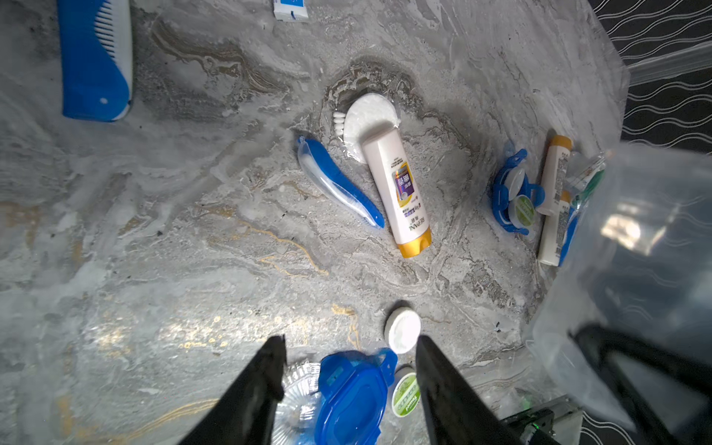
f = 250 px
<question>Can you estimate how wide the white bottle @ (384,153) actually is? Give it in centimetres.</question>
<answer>3.7 cm</answer>
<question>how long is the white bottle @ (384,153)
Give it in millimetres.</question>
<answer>118 mm</answer>
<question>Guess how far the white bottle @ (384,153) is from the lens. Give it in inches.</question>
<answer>8.7 in</answer>
